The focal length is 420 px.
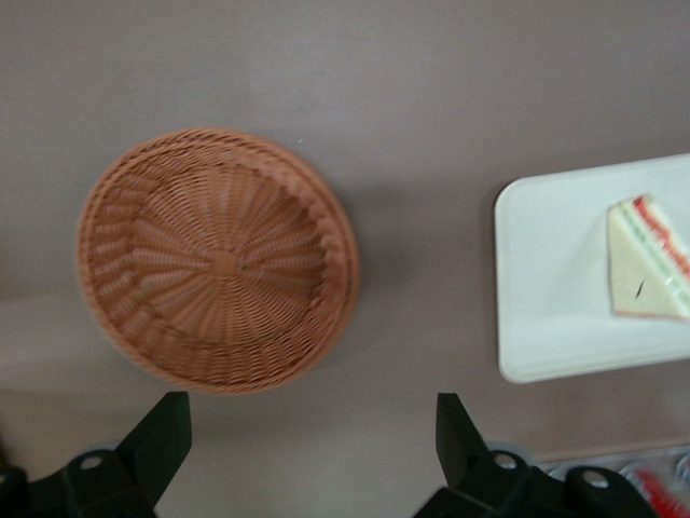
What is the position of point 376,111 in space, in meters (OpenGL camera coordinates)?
(0.031, 0.165, -0.450)

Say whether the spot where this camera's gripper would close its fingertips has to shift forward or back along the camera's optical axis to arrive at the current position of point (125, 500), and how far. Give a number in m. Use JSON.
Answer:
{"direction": "back", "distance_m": 0.077}

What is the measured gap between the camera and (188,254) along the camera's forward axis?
0.474 meters

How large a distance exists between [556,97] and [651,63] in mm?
104

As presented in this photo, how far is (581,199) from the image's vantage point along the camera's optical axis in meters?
0.487

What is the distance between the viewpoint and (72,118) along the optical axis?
438 millimetres

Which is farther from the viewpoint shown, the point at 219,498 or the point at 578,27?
the point at 219,498

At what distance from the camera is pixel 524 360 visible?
54.9cm

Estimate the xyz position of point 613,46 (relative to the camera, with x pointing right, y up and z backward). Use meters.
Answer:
(0.282, 0.231, -0.441)

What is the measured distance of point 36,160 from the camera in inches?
17.70

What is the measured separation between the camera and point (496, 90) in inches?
17.67

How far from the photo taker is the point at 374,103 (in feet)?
1.467

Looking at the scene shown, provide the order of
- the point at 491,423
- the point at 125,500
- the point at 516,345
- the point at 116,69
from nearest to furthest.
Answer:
the point at 125,500
the point at 116,69
the point at 516,345
the point at 491,423

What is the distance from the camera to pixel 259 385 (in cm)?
48.0

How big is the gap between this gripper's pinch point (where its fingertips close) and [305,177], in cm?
28.2

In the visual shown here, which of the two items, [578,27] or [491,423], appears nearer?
[578,27]

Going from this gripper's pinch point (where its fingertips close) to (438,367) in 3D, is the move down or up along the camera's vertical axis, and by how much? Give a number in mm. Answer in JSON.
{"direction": "down", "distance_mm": 82}

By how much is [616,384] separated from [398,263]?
0.355 meters

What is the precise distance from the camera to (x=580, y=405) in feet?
1.892

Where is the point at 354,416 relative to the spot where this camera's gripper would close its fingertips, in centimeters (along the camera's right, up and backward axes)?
(2.1, -15.2, -40.2)

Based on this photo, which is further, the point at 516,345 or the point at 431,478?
the point at 431,478

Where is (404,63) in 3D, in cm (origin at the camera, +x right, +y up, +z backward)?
(6.0, 21.1, -43.7)

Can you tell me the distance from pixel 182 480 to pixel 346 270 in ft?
1.324

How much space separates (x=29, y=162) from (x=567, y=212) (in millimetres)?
607

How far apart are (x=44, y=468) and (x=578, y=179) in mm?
783

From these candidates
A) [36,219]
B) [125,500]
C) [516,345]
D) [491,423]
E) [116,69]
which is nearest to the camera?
[125,500]

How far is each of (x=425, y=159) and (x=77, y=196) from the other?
39.1cm
